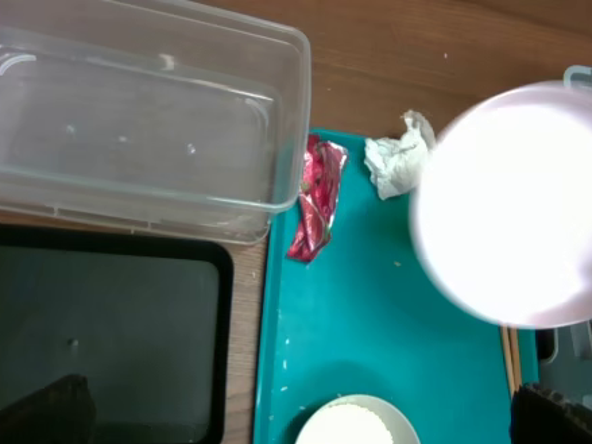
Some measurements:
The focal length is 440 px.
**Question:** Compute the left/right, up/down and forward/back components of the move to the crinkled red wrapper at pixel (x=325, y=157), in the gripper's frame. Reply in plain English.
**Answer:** Go 0.022 meters right, 0.050 meters down and 0.388 meters forward.

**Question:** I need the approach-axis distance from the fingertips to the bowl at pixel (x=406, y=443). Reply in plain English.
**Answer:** 0.208 meters.

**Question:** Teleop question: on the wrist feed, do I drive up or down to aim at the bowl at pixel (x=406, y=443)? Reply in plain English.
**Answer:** Shift down.

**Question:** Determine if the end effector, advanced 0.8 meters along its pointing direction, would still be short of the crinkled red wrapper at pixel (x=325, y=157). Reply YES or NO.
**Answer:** NO

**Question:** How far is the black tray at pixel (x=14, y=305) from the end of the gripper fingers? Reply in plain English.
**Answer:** The gap is 0.380 meters.

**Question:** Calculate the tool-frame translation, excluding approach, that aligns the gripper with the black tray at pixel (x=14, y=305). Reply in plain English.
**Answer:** To line the gripper up with the black tray at pixel (x=14, y=305) in its own frame, it should move 0.253 meters left and 0.143 meters down.

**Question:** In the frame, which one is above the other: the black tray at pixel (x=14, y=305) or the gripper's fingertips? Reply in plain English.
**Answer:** The black tray at pixel (x=14, y=305) appears above the gripper's fingertips in the frame.

